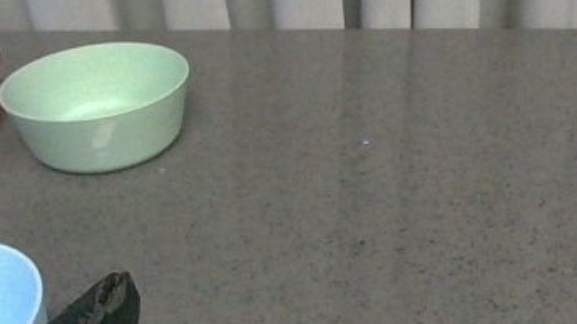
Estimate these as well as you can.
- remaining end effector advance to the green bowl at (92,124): 25.7 centimetres
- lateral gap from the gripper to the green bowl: left 14.7 centimetres
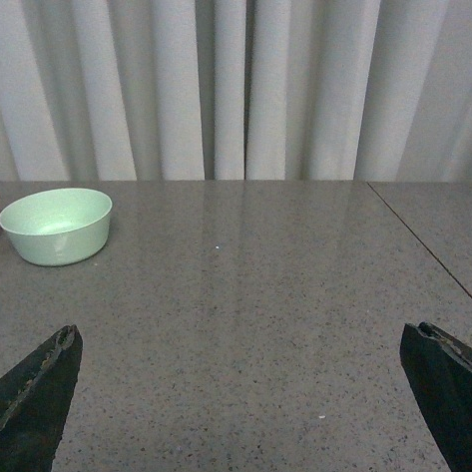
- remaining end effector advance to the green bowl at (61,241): 26.0 centimetres
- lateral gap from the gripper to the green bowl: left 14.2 centimetres
